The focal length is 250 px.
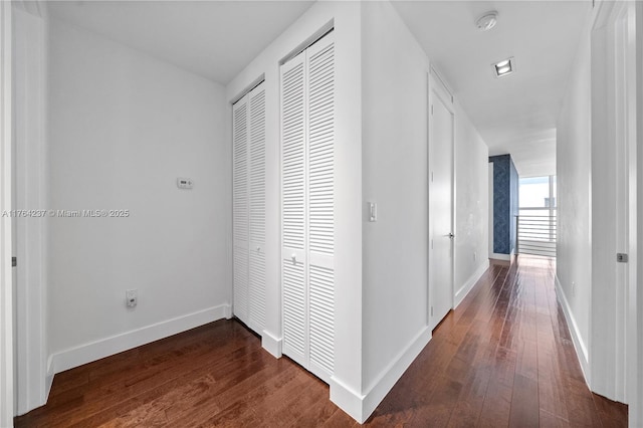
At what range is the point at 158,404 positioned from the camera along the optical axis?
4.87 ft

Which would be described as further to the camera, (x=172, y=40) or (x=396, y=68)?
(x=172, y=40)

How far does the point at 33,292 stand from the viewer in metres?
1.48

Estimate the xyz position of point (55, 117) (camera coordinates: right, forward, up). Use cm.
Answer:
(-193, 179, 70)

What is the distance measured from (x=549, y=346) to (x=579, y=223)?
1071 millimetres

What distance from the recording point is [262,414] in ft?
4.59

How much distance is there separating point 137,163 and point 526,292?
197 inches

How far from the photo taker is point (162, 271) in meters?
2.30

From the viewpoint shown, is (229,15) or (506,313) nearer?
(229,15)

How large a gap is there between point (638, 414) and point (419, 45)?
240 cm

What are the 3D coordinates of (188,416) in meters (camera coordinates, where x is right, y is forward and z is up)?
(-0.75, 1.39, -1.14)

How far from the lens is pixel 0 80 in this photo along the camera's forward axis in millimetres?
987

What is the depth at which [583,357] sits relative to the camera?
179cm

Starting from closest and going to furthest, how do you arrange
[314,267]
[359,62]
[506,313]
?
[359,62]
[314,267]
[506,313]

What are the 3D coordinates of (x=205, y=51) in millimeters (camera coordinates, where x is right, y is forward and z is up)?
(-1025, 2184, 1433)

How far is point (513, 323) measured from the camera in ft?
8.41

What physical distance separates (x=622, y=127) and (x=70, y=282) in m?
3.76

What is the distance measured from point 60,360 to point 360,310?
86.6 inches

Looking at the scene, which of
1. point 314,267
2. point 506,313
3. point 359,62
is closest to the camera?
point 359,62

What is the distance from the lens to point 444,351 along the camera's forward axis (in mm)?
2047

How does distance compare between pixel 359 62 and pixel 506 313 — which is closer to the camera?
pixel 359 62

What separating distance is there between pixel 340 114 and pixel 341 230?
69cm

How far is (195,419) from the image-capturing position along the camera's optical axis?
1371 mm
